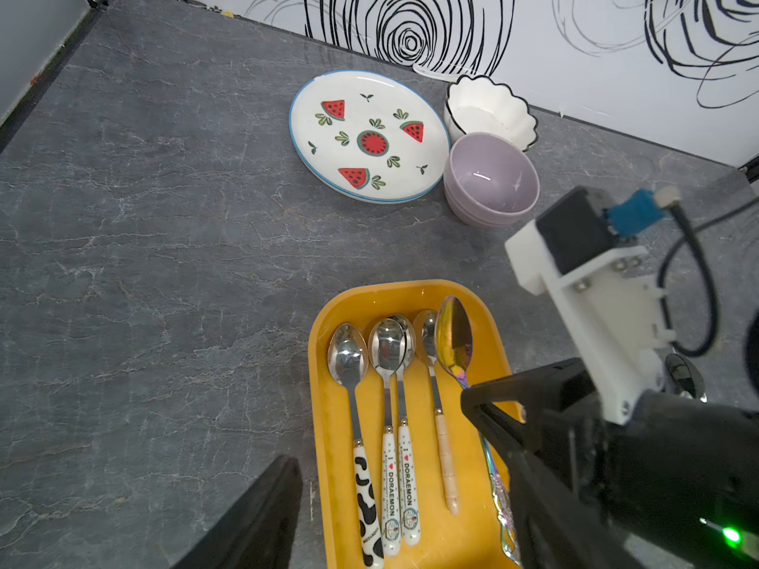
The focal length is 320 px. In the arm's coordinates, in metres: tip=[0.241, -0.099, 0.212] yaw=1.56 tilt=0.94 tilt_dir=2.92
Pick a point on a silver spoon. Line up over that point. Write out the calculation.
Silver spoon: at (347, 364)
Spot straight below the gripper: (339, 456)
Gap right in the picture ≈ 0.001 m
Gap up in the picture ≈ 0.070 m
Picture right, in the arm's axes = (cos(yaw), sin(yaw)) = (cos(1.56), sin(1.56)) = (0.011, 1.000)
Picture up, in the arm's axes = (-sin(yaw), cos(yaw)) = (-1.000, 0.011)
Move = gap right * picture right + gap up * picture up = 0.001 * (0.011, 1.000) + 0.070 * (-1.000, 0.011) = (-0.070, 0.002) m
Goal = tip + move = (0.241, -0.099) + (-0.070, 0.002) = (0.171, -0.097) m
Distance to move = sqrt((-0.070)^2 + 0.002^2) = 0.070 m
Lined up before moving (within 0.02 m)? 0.070 >= 0.02, so no
